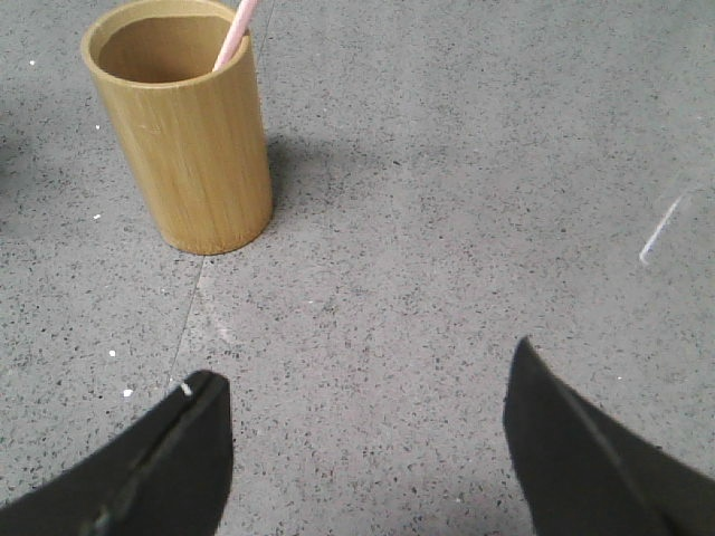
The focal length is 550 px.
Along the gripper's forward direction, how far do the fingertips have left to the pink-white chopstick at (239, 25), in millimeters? 196
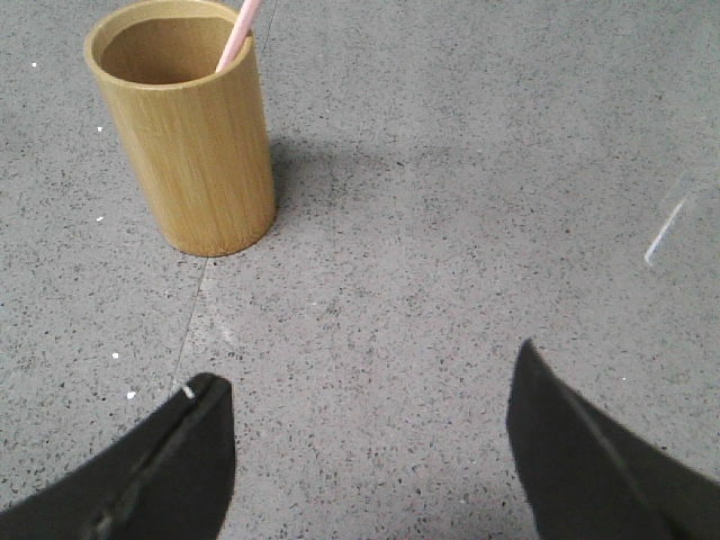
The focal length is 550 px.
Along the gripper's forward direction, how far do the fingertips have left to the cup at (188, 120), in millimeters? 177
